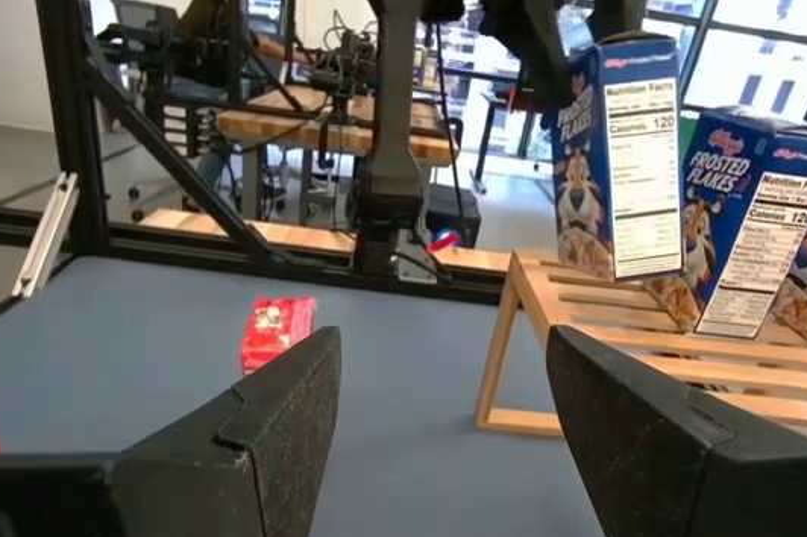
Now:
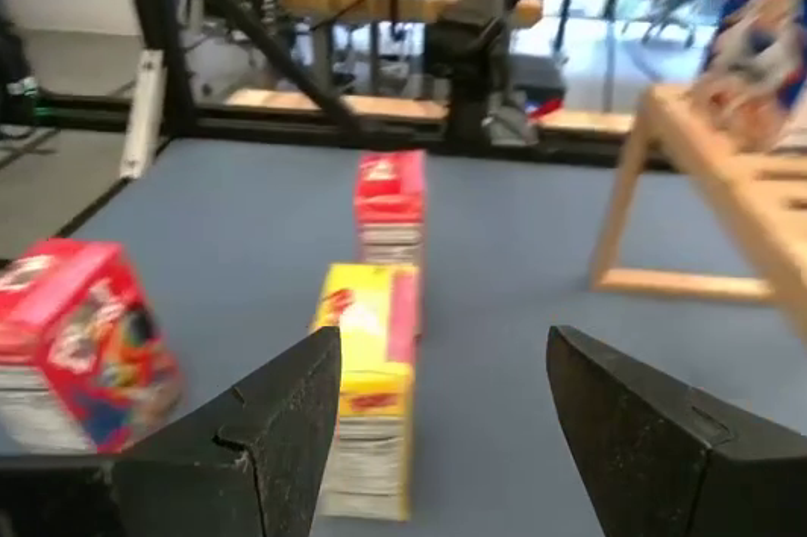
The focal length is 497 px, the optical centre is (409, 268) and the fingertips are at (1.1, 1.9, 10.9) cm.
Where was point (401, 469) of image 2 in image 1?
out of view
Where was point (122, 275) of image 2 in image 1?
out of view
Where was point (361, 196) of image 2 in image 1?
[247, 344]
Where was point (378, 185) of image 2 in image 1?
[266, 334]
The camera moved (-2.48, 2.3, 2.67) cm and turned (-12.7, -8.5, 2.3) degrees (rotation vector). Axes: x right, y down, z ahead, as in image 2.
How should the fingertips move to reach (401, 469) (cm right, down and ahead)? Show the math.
Match in image 1: out of view, so can't triangulate
Depth by eye ~ 23.0 cm
Right of the camera = (x - centre x) * depth / focal length = (401 - 409) * 23.0 / 497 = -0.4 cm
Down from the camera = (y - centre y) * depth / focal length = (469 - 268) * 23.0 / 497 = 9.3 cm
Offset = (right, down, depth) - fingertips = (-0.4, 9.3, 23.0) - (1.1, 1.9, 10.9) = (-1.5, 7.4, 12.1) cm
If I closed now, would that point be between the fingertips? no
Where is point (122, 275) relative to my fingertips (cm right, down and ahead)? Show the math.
Match in image 1: out of view, so can't triangulate
Depth by eye ~ 25.4 cm
Right of the camera = (x - centre x) * depth / focal length = (122 - 409) * 25.4 / 497 = -14.7 cm
Down from the camera = (y - centre y) * depth / focal length = (275 - 268) * 25.4 / 497 = 0.4 cm
Offset = (right, down, depth) - fingertips = (-14.7, 0.4, 25.4) - (1.1, 1.9, 10.9) = (-15.8, -1.5, 14.5) cm
If I closed now, would that point be between the fingertips? no
